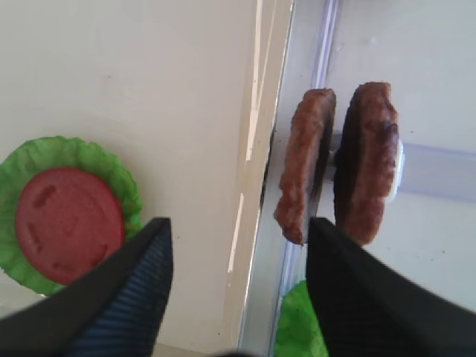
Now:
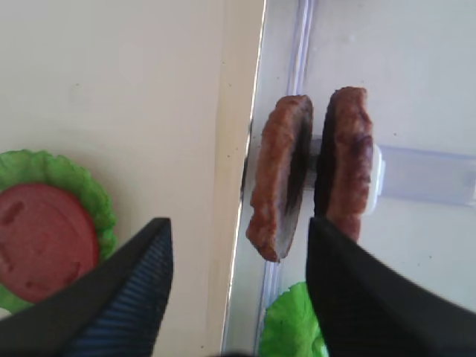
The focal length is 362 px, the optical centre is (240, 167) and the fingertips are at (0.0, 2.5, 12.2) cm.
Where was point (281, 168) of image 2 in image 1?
[310, 153]
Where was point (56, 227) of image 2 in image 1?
[85, 211]
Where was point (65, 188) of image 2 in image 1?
[96, 173]
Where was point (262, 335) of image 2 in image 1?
[279, 323]
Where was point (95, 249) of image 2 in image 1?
[122, 232]
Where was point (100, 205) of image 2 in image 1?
[128, 191]
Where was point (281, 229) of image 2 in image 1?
[307, 212]
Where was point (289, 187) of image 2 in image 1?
[316, 173]
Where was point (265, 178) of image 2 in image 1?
[294, 162]
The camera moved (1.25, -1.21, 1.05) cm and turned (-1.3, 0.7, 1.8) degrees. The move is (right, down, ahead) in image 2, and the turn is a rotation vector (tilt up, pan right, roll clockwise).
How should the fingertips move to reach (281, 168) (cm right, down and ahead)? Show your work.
Match in image 1: (310, 153)
Lens distortion: small
Without the rotation = (310, 153) rotated by (1.3, -0.7, -1.8) degrees = (305, 143)
Shift in y = 143 - 168 = -25 px
Pixels from centre = 143 - 167 = -24 px
Depth = (focal length * move down - pixels from centre * move ahead) / shift = (362 * (-1.21) - (-24) * 1.05) / (-25) = (-438.02 - (-25.2)) / (-25) = -412.82 / (-25) = 16.5 cm
Right of the camera = (x - centre x) * depth / focal length = (281 - 240) * 16.5 / 362 = 1.9 cm
Down from the camera = (y - centre y) * depth / focal length = (168 - 167) * 16.5 / 362 = 0.0 cm
From the fingertips = (right, down, depth) - fingertips = (1.9, 0.0, 16.5) - (0.0, 2.5, 12.2) = (1.9, -2.5, 4.3) cm
Between the fingers? no
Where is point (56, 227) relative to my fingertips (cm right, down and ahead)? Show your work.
Match in image 1: (85, 211)
Lens distortion: small
Without the rotation = (85, 211) rotated by (1.3, -0.7, -1.8) degrees = (81, 208)
Shift in x = 81 - 56 = 25 px
Pixels from centre = 81 - 240 = -159 px
Depth = (focal length * move right - pixels from centre * move ahead) / shift = (362 * 1.25 - (-159) * 1.05) / 25 = (452.5 - (-166.95)) / 25 = 619.45 / 25 = 24.8 cm
Right of the camera = (x - centre x) * depth / focal length = (56 - 240) * 24.8 / 362 = -12.6 cm
Down from the camera = (y - centre y) * depth / focal length = (227 - 167) * 24.8 / 362 = 4.1 cm
From the fingertips = (right, down, depth) - fingertips = (-12.6, 4.1, 24.8) - (0.0, 2.5, 12.2) = (-12.6, 1.6, 12.6) cm
Between the fingers? no
